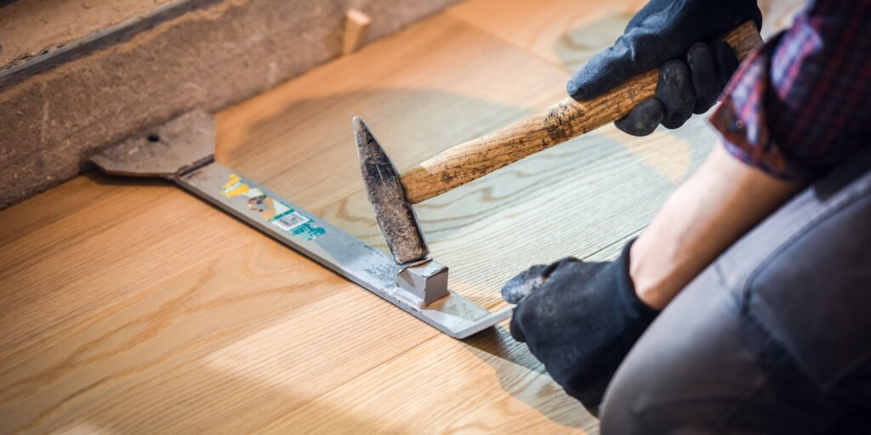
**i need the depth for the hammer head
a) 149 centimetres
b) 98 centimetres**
b) 98 centimetres

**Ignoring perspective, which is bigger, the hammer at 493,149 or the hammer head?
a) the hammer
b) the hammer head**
a) the hammer

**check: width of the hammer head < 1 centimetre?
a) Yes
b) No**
b) No

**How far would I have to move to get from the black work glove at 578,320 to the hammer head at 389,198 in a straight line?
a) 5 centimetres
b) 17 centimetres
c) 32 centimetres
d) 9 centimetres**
b) 17 centimetres

